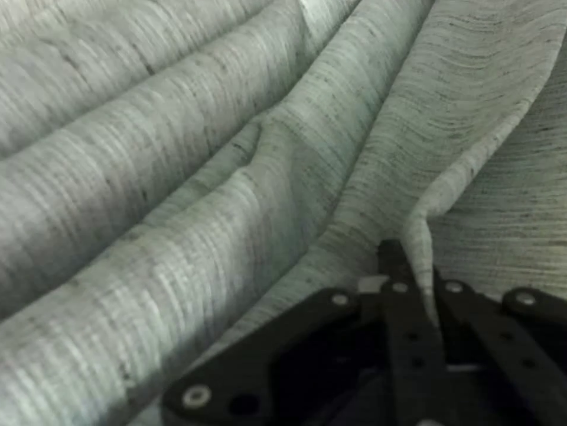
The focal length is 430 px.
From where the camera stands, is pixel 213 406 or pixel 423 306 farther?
pixel 423 306

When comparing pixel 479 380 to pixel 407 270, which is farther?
pixel 407 270

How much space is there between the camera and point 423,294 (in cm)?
13.0

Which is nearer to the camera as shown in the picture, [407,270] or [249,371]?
[249,371]

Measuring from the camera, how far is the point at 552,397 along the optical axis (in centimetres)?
7.3

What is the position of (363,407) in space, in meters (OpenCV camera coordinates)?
(0.016, 0.038, 0.084)

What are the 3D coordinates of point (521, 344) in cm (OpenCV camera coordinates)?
(5.2, 2.9, 9.1)

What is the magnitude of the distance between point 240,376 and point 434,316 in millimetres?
59

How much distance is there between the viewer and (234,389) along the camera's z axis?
0.293 feet

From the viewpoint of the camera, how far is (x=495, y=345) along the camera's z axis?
9.1cm

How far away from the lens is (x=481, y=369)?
9.3 centimetres

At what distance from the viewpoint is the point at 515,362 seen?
8.5 centimetres

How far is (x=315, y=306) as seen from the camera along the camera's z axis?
4.58 inches

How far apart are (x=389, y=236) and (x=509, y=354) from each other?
3.68 inches

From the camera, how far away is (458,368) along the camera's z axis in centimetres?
9.4

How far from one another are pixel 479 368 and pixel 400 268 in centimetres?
4.9

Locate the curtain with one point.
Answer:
(472, 160)
